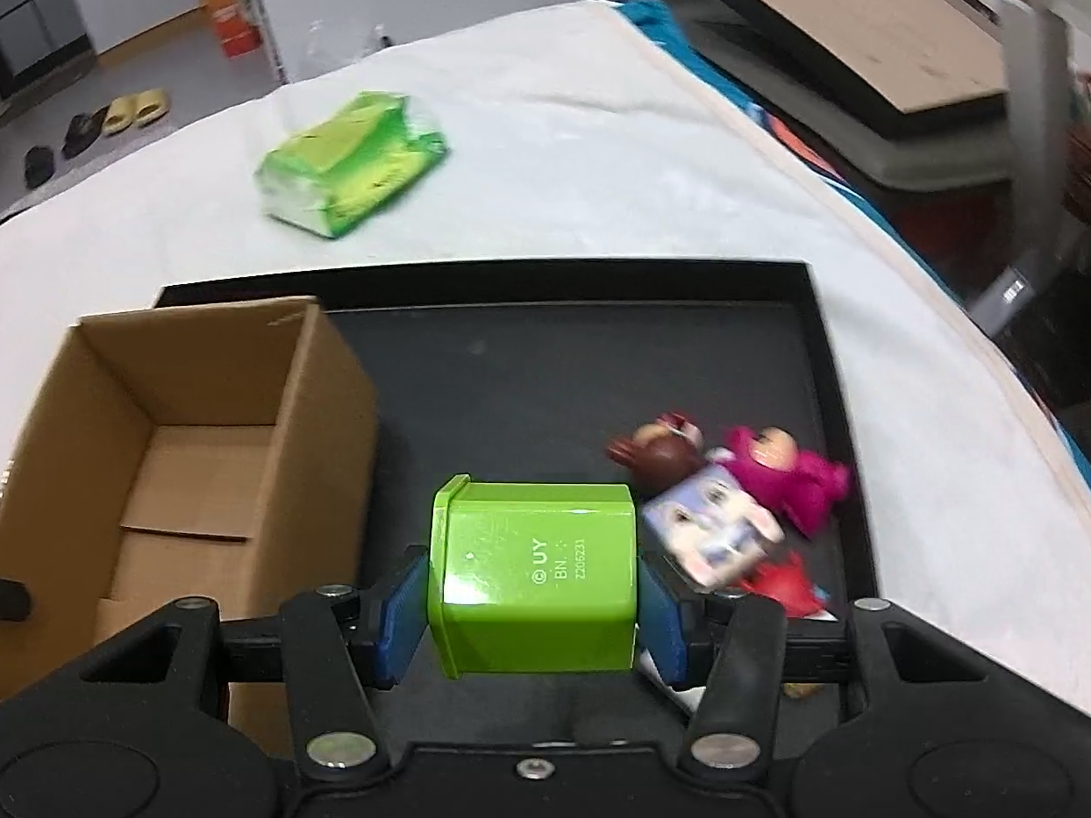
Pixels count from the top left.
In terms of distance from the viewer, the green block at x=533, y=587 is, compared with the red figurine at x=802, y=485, closer.
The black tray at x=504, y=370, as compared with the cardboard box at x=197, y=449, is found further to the right in the image.
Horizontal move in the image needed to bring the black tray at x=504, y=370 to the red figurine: right.
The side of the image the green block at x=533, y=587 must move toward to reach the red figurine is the right.
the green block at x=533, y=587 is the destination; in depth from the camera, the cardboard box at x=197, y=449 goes closer
